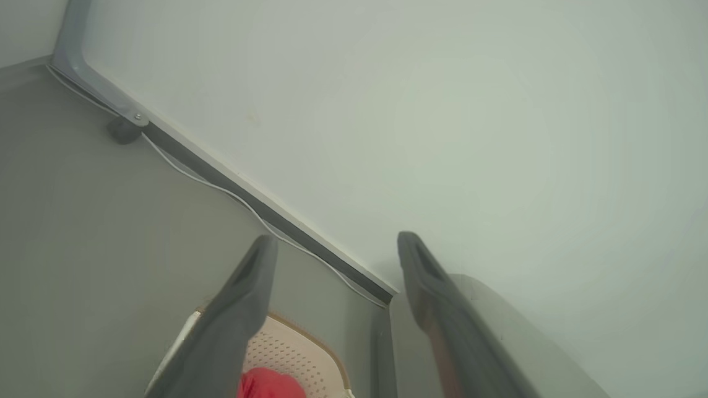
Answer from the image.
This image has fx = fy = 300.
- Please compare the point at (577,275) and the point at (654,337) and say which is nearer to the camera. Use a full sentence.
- The point at (577,275) and the point at (654,337) differ in depth, and the closer of them is the point at (577,275).
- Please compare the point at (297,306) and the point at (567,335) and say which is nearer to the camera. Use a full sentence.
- The point at (297,306) and the point at (567,335) differ in depth, and the closer of them is the point at (297,306).
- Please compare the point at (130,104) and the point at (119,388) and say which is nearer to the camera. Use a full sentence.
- The point at (130,104) and the point at (119,388) differ in depth, and the closer of them is the point at (119,388).
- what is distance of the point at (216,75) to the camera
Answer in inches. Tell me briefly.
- The depth of the point at (216,75) is 25.5 inches.
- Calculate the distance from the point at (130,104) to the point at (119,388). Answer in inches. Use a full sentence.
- The actual distance between the point at (130,104) and the point at (119,388) is close to 22.8 inches.
